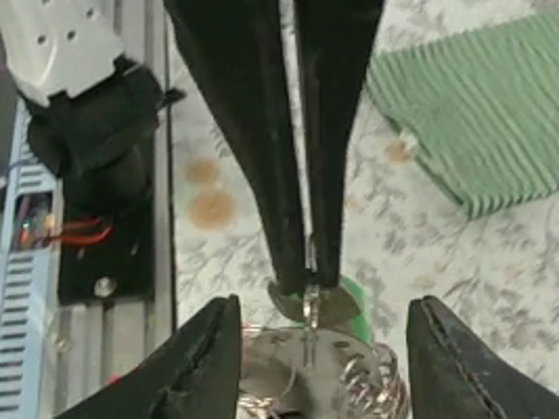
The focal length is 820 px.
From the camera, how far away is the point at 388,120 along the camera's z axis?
2.327 ft

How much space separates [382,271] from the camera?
0.618 m

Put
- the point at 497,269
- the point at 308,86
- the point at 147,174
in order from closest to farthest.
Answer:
the point at 308,86
the point at 497,269
the point at 147,174

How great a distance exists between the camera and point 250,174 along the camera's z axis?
0.593 ft

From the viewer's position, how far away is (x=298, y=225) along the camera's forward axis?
7.40 inches

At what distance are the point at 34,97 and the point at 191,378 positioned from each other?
46.2 centimetres

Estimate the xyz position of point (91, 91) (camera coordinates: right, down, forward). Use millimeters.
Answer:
(-122, -77, 542)

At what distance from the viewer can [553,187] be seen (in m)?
0.650

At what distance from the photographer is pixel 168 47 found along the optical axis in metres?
0.777

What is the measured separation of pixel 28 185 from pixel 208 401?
0.604 metres

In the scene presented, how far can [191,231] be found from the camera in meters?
0.647

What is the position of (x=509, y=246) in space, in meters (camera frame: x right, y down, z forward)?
(0.179, 0.028, 0.628)

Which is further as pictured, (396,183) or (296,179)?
(396,183)

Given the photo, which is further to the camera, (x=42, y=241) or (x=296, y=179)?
(x=42, y=241)

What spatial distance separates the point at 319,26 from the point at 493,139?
21.72 inches

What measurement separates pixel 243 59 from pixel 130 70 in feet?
1.339

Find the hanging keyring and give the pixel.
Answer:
[327,417]

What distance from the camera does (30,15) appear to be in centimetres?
49.5
